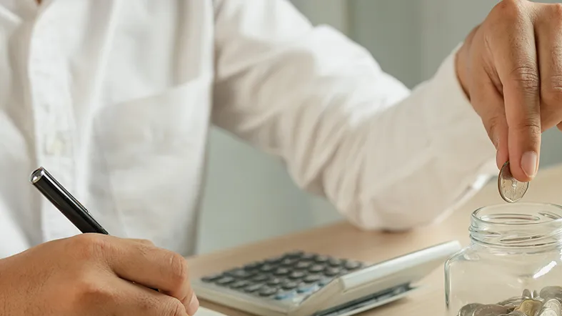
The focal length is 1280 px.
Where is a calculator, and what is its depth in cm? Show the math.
Pixel: (318, 284)
Edges: (198, 297), (460, 247)
Size in pixels = sqrt((460 - 198)**2 + (297 - 247)**2) = 267 px
Actual size ~ 17.3 cm
Depth = focal length * actual size / size in pixels = 1280 * 17.3 / 267 = 82.9 cm
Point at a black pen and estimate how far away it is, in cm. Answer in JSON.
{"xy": [73, 209], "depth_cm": 74.9}
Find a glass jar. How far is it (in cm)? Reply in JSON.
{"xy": [522, 296], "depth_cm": 70.7}
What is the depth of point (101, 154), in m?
1.08
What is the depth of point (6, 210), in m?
1.01
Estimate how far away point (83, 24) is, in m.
1.05
